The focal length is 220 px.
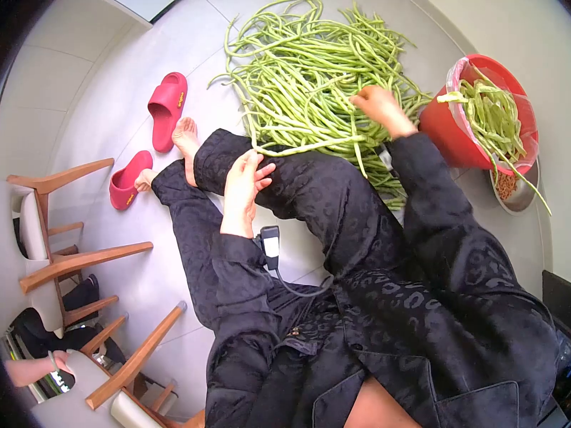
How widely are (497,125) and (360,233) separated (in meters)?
0.358

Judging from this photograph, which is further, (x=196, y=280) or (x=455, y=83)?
(x=196, y=280)

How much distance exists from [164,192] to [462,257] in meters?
0.670

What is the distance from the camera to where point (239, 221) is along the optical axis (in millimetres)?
329

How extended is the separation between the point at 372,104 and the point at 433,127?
19.2 cm

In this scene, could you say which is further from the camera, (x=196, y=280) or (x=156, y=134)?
(x=156, y=134)

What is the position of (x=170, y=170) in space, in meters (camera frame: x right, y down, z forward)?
(-0.335, -0.127, 0.565)

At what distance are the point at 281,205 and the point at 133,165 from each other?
0.612 meters

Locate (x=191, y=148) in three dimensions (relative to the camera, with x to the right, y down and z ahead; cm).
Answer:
(-25.2, -17.4, 52.8)

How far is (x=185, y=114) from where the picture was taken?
60.1 centimetres

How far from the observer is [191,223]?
1.738ft

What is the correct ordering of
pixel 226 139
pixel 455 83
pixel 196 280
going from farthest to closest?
pixel 226 139
pixel 196 280
pixel 455 83

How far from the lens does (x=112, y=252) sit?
21.70 inches

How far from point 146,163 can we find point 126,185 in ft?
0.411

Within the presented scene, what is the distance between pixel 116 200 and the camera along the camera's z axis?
26.03 inches

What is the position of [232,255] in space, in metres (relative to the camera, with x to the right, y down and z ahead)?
(-0.078, 0.060, 0.313)

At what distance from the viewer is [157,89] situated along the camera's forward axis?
54.1 centimetres

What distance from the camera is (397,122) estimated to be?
0.960 feet

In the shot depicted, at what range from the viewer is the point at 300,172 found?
1.222ft

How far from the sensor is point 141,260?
709mm

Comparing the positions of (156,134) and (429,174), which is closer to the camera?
(429,174)

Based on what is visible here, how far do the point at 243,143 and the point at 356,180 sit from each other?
0.324m

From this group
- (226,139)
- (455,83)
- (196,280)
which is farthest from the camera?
(226,139)
